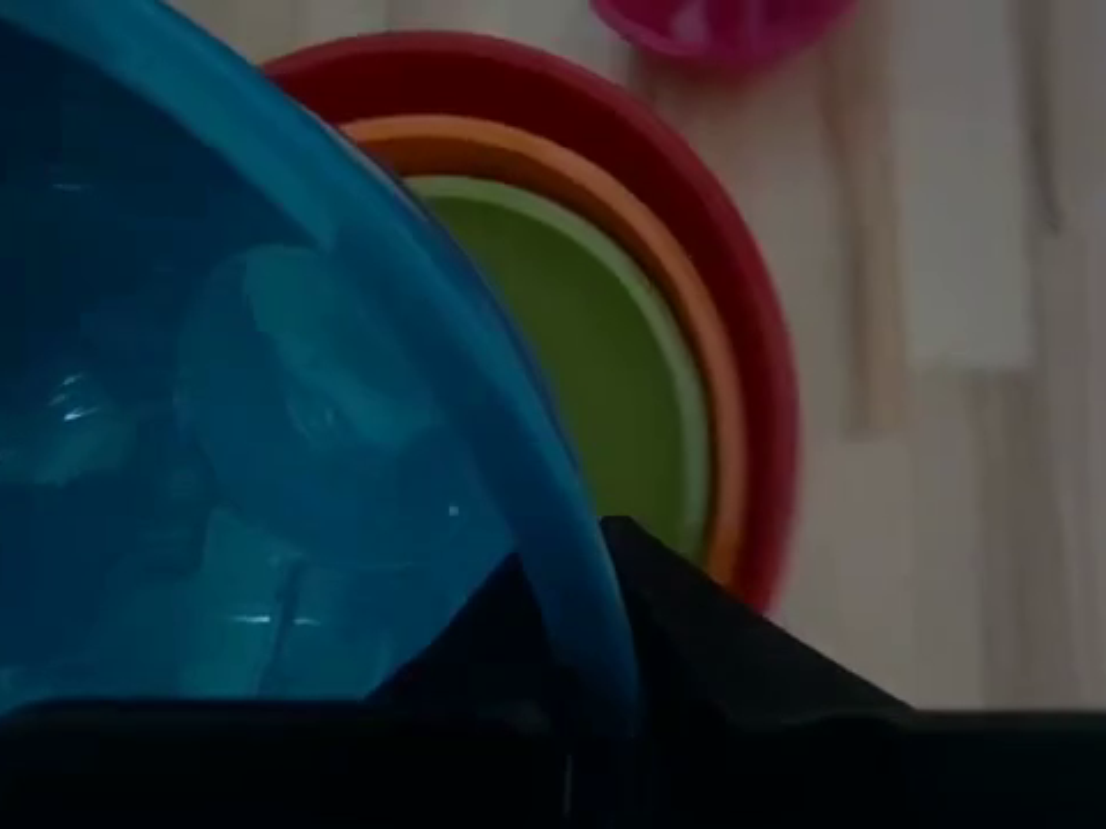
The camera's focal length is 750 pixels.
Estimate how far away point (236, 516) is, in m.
0.148
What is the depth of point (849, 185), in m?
0.297
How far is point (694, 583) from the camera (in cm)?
8.1
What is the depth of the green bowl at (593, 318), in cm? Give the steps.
Physical size ≈ 12.0 cm
Opposite edges: (503, 186), (703, 530)
Size in pixels = √((703 − 503)² + (530 − 186)²) = 398 px
Distance from the camera = focal length × physical size / size in pixels = 750 × 12.0 / 398 = 22.6 cm
